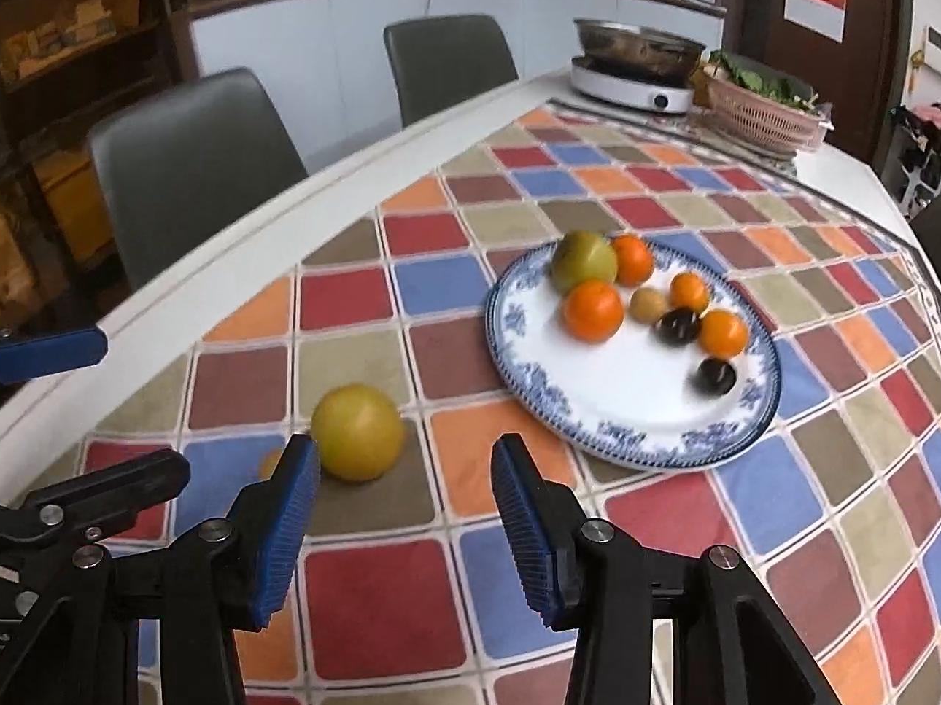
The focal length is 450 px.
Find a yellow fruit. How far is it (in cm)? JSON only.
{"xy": [355, 429], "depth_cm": 20.4}
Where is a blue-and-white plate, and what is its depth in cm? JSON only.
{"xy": [623, 399], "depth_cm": 24.2}
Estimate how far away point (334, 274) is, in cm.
35.7
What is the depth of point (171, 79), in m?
0.83
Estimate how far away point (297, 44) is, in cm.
89.6
